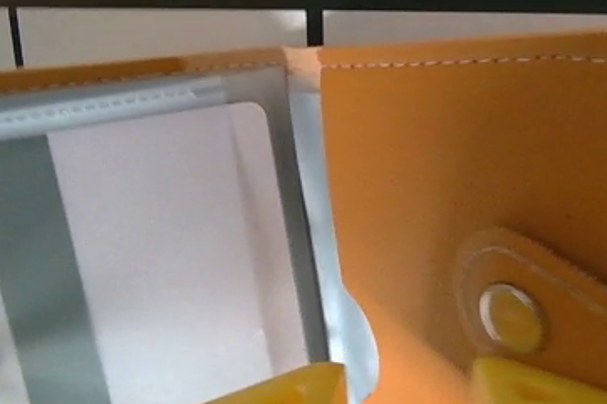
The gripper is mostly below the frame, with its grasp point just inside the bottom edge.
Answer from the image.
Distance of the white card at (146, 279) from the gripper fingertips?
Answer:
Roughly 0.053 m.
